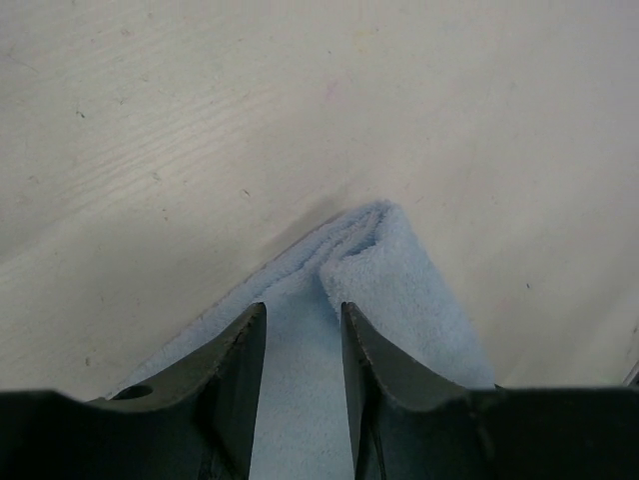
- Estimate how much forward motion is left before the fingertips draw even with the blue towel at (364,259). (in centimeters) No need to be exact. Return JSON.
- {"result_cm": 4}
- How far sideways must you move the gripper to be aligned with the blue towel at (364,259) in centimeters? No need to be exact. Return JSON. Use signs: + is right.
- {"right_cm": 3}
